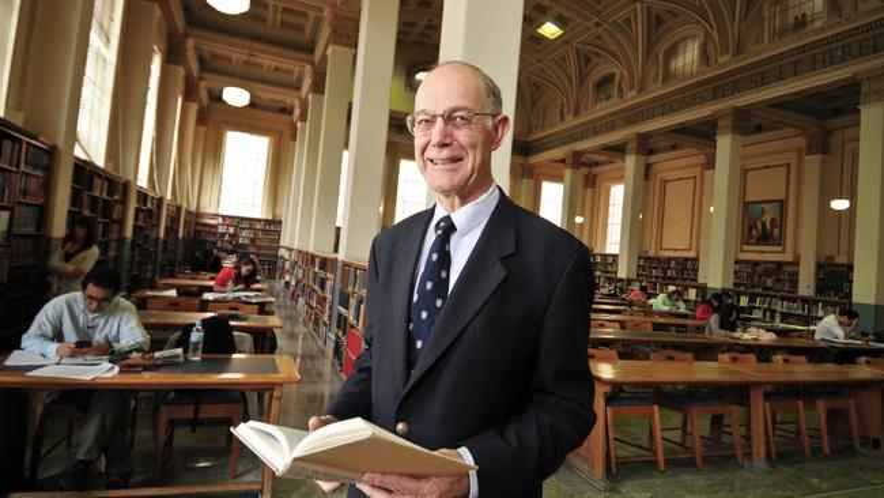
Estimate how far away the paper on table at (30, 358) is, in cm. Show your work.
Edges: (4, 359), (58, 359)
Physical size ≈ 25.7 cm
Size in the image = 58 − 4 = 54 px
Focal length ≈ 490 px
Distance from the camera = focal length × physical size / size in the image = 490 × 25.7 / 54 = 233.2 cm
